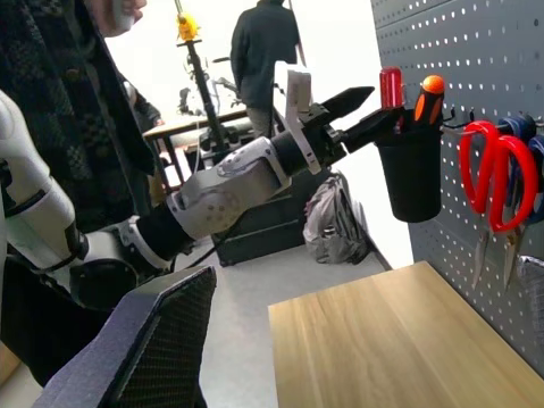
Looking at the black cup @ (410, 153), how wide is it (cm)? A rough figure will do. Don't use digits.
six centimetres
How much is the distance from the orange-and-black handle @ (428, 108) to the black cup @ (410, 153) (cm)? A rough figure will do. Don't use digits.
five centimetres
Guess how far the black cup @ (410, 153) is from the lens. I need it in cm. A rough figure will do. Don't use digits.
forty-six centimetres
